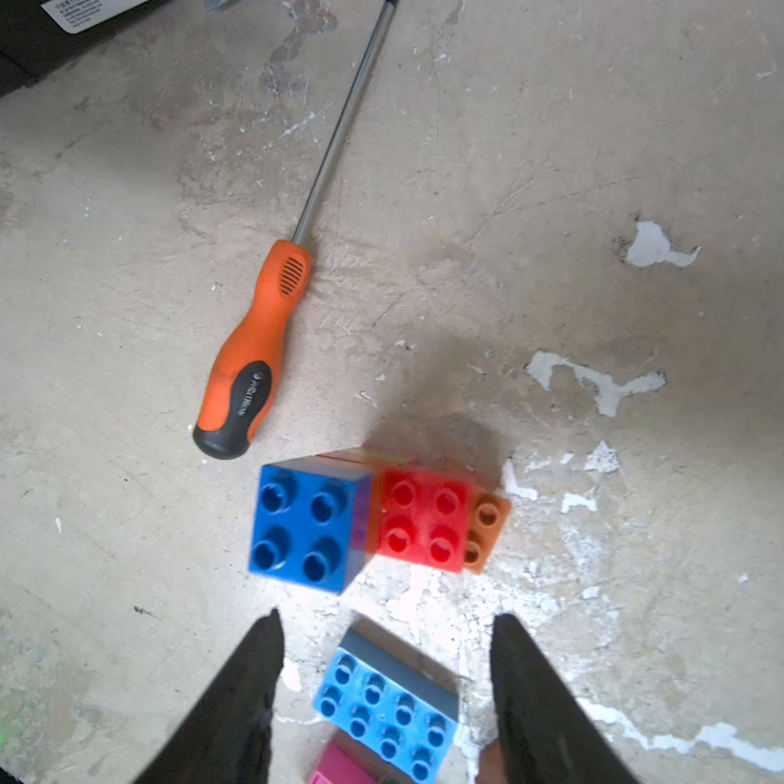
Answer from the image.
Are my finger tips less than 10 in off from the light blue brick? Write 1 for yes and 0 for no. -> 1
